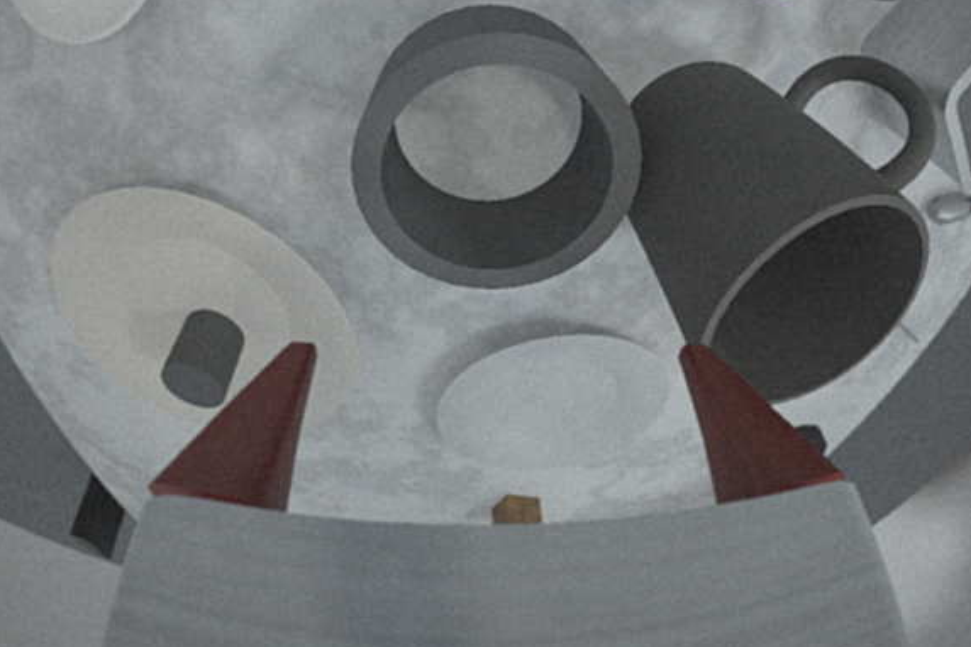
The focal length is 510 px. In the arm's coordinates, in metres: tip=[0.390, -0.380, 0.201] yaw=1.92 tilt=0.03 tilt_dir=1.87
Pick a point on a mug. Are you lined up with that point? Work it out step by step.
Mug: pixel (761, 193)
Where the gripper would land: (479, 137)
Error right in the image ≈ 0.069 m
Error up in the image ≈ 0.029 m (measured in the arm's xy plane; from this camera angle, the point appears below the landing spot)
Image right, in the arm's axes = (cos(yaw), sin(yaw)) = (cos(1.92), sin(1.92)) = (-0.342, 0.940)
Image up, in the arm's axes = (-sin(yaw), cos(yaw)) = (-0.940, -0.342)
Move = error right × image right + error up × image up = 0.069 × (-0.342, 0.940) + 0.029 × (-0.940, -0.342) = (-0.051, 0.055) m
Target = tip + move = (0.390, -0.380) + (-0.051, 0.055) = (0.339, -0.325) m
Length of the move = √((-0.051)² + 0.055²) = 0.075 m
Lined up (within 0.02 m)? 0.075 ≥ 0.02, so no
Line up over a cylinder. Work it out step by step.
Cylinder: pixel (204, 359)
Where the gripper would land: (479, 137)
Error right in the image ≈ -0.138 m
Error up in the image ≈ -0.100 m
Image right, in the arm's axes = (cos(yaw), sin(yaw)) = (cos(1.92), sin(1.92)) = (-0.342, 0.940)
Image up, in the arm's axes = (-sin(yaw), cos(yaw)) = (-0.940, -0.342)
Move = error right × image right + error up × image up = -0.138 × (-0.342, 0.940) + (-0.100) × (-0.940, -0.342) = (0.141, -0.096) m
Target = tip + move = (0.390, -0.380) + (0.141, -0.096) = (0.531, -0.476) m
Length of the move = √(0.141² + (-0.096)²) = 0.171 m
Lined up to begin with (within 0.02 m)? 0.171 ≥ 0.02, so no
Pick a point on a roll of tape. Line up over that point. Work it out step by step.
Roll of tape: pixel (512, 224)
Where the gripper would land: (479, 137)
Error right in the image ≈ 0.013 m
Error up in the image ≈ -0.029 m
Image right, in the arm's axes = (cos(yaw), sin(yaw)) = (cos(1.92), sin(1.92)) = (-0.342, 0.940)
Image up, in the arm's axes = (-sin(yaw), cos(yaw)) = (-0.940, -0.342)
Move = error right × image right + error up × image up = 0.013 × (-0.342, 0.940) + (-0.029) × (-0.940, -0.342) = (0.023, 0.022) m
Target = tip + move = (0.390, -0.380) + (0.023, 0.022) = (0.413, -0.358) m
Length of the move = √(0.023² + 0.022²) = 0.032 m
Lined up to begin with (within 0.02 m)? 0.032 ≥ 0.02, so no
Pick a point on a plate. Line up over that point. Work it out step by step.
Plate: pixel (185, 268)
Where the gripper would land: (479, 137)
Error right in the image ≈ -0.150 m
Error up in the image ≈ -0.068 m
Image right, in the arm's axes = (cos(yaw), sin(yaw)) = (cos(1.92), sin(1.92)) = (-0.342, 0.940)
Image up, in the arm's axes = (-sin(yaw), cos(yaw)) = (-0.940, -0.342)
Move = error right × image right + error up × image up = -0.150 × (-0.342, 0.940) + (-0.068) × (-0.940, -0.342) = (0.115, -0.118) m
Target = tip + move = (0.390, -0.380) + (0.115, -0.118) = (0.505, -0.498) m
Length of the move = √(0.115² + (-0.118)²) = 0.165 m
Lined up to begin with (within 0.02 m)? 0.165 ≥ 0.02, so no
